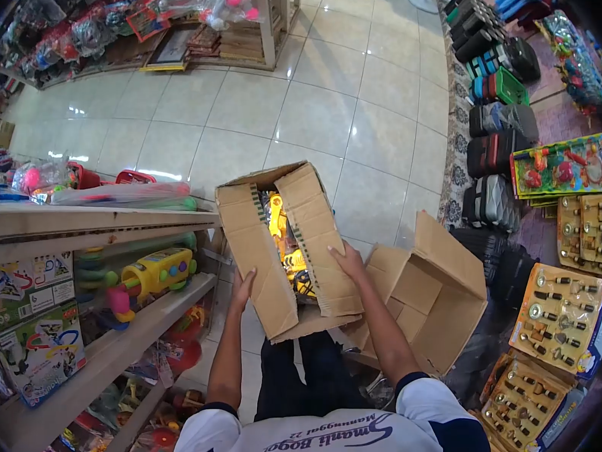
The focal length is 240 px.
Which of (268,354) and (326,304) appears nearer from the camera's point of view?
(326,304)

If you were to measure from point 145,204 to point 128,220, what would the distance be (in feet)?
1.245

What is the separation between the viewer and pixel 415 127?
4.156 ft

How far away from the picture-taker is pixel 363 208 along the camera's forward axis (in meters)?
1.251

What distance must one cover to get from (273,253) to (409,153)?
41.82 inches

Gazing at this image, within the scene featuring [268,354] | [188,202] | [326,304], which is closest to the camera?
[326,304]

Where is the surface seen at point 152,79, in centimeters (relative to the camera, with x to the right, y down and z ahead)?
(-99.6, -101.7, 113.4)

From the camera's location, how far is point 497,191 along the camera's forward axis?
882mm

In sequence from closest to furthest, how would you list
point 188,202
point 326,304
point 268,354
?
1. point 326,304
2. point 268,354
3. point 188,202

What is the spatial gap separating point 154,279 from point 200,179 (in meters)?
0.760

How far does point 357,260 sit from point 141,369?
0.831m

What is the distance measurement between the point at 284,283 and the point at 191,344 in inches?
18.95

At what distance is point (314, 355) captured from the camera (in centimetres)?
74.1

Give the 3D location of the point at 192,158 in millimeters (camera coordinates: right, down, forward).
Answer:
(-610, -386, 1191)

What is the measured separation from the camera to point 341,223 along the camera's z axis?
1.236 metres

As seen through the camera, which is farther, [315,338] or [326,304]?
[315,338]

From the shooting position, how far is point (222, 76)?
1167mm

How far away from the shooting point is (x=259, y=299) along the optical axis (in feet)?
2.034

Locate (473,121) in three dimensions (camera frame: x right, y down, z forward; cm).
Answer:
(116.6, -70.4, 114.0)

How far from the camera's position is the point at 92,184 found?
0.960 meters

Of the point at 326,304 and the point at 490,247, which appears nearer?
the point at 326,304

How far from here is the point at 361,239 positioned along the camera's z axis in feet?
4.070

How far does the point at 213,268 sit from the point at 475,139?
171.3cm
